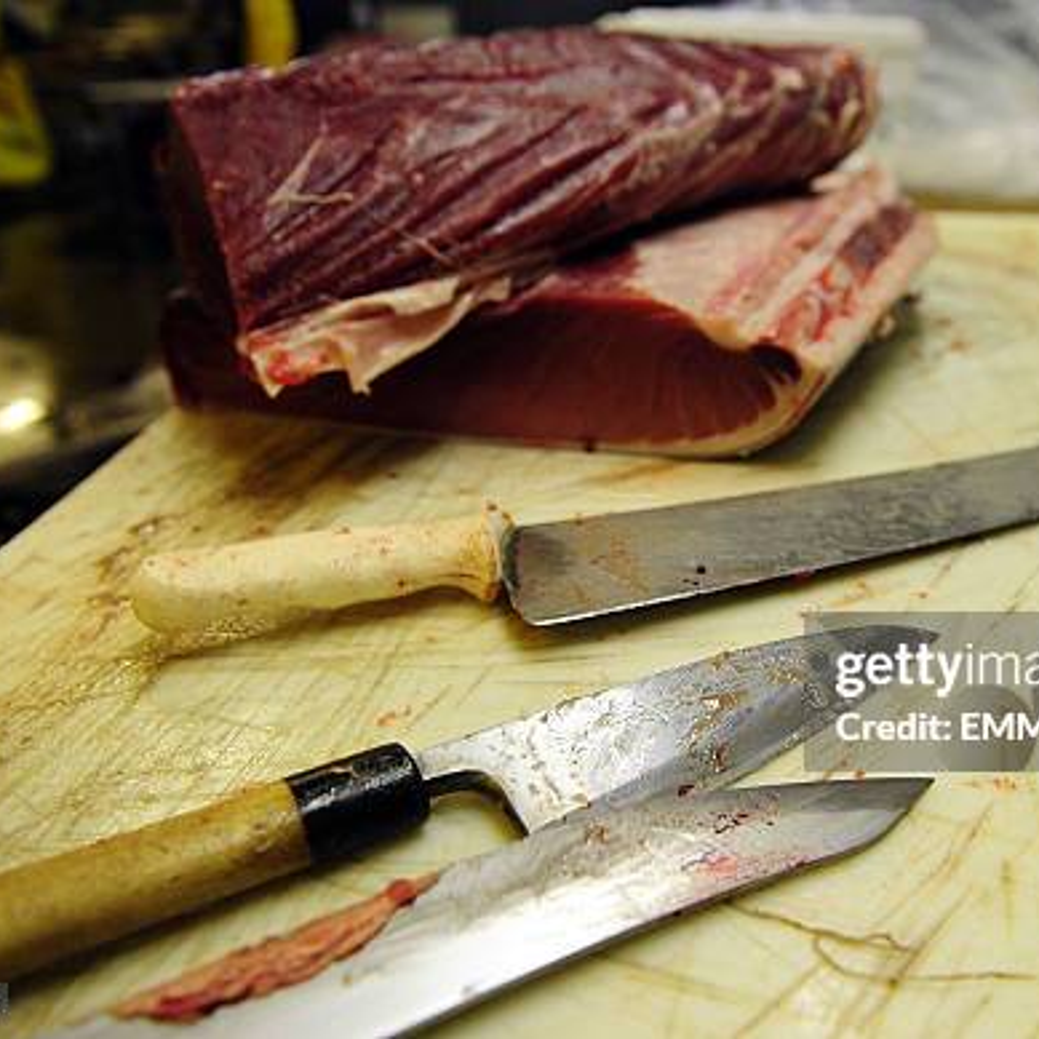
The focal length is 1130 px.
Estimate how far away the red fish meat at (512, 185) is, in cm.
55.8
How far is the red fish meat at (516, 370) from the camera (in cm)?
57.2
